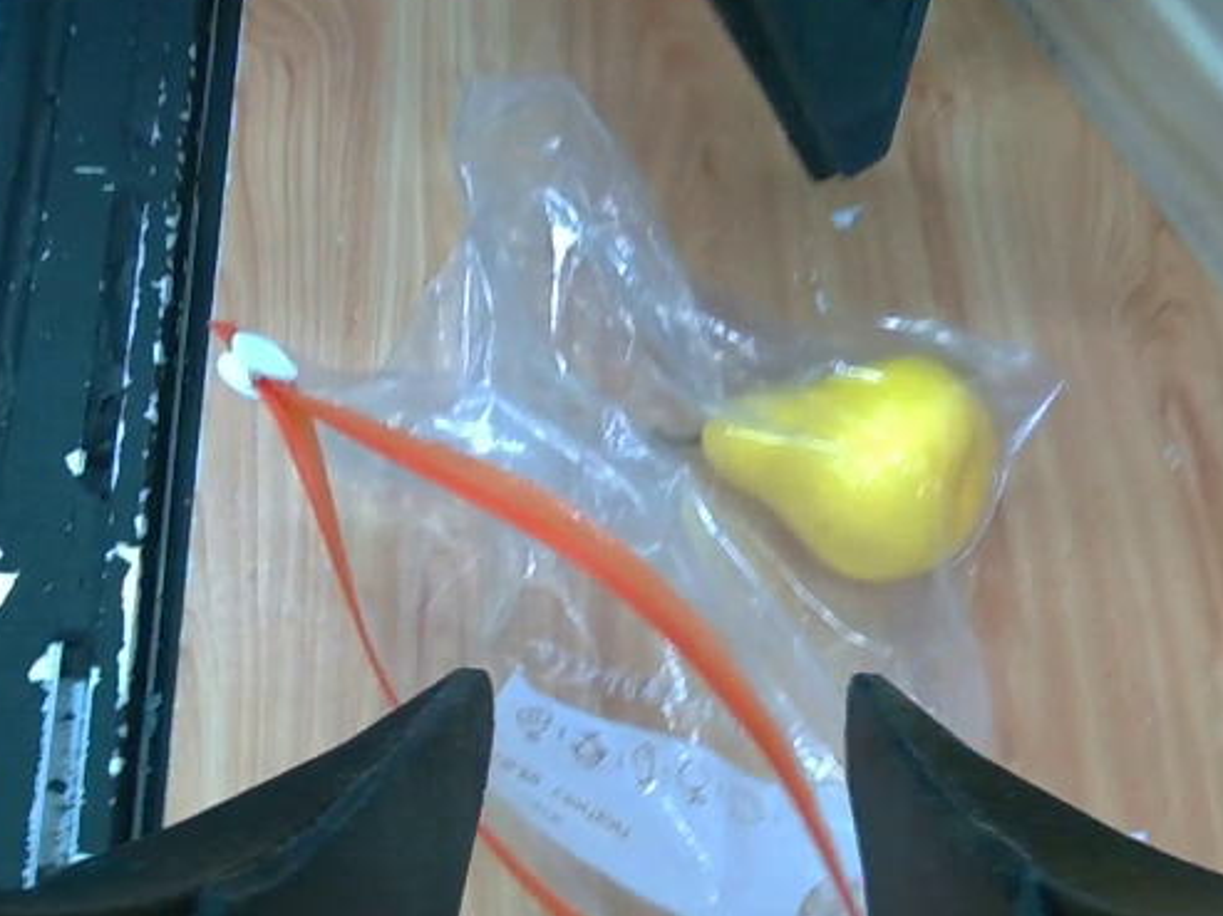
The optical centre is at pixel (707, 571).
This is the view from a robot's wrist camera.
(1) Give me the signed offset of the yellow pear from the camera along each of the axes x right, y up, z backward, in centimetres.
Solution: (4.8, 3.3, -27.3)
